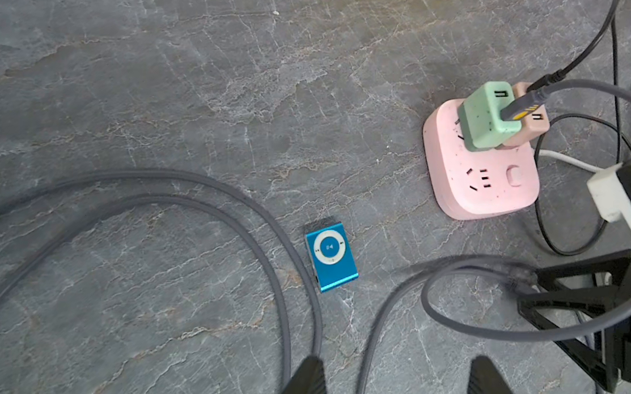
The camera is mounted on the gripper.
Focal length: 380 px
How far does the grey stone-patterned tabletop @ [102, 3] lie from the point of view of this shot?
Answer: 11.7 in or so.
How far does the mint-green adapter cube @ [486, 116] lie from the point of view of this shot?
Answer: 10.6 in or so.
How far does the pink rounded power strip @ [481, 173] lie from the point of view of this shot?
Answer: 11.8 in or so.
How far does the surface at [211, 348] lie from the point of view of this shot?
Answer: 10.3 in or so.
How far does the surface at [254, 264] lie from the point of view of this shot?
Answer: 10.9 in or so.
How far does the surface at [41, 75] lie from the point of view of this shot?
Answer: 10.9 in or so.
